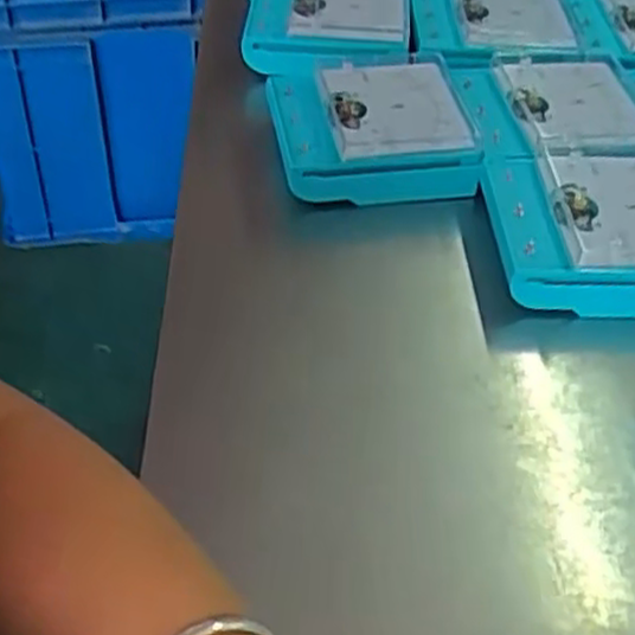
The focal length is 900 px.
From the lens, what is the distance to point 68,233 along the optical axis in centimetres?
161.2

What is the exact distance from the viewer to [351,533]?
397mm

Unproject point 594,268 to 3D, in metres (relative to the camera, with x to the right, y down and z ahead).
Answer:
(0.140, -0.025, 0.454)

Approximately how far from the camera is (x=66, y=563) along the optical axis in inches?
12.11

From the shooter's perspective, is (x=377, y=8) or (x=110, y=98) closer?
(x=377, y=8)

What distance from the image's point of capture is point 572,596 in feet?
1.18

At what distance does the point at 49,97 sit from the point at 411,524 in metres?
1.24

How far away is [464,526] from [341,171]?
0.21 m

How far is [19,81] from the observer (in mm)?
1410

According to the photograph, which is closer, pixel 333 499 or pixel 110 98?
pixel 333 499

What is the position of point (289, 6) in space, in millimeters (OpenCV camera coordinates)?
(-20, -227, 651)

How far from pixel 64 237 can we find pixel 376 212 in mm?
1190

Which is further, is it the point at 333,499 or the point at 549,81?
the point at 549,81

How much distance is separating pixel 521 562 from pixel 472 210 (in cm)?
23.9

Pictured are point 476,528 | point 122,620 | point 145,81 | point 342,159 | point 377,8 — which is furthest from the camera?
point 145,81

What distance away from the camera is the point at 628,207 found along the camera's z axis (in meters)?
0.48

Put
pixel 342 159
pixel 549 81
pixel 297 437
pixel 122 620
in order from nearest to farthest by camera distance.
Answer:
1. pixel 122 620
2. pixel 297 437
3. pixel 342 159
4. pixel 549 81

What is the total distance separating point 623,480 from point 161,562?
210 millimetres

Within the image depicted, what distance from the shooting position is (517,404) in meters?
0.43

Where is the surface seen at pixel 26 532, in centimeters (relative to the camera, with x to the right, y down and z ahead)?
(-9.9, 7.3, 31.3)

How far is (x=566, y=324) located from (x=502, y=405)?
0.246 ft

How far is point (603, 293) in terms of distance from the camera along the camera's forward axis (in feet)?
1.53

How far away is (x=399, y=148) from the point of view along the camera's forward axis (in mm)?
514
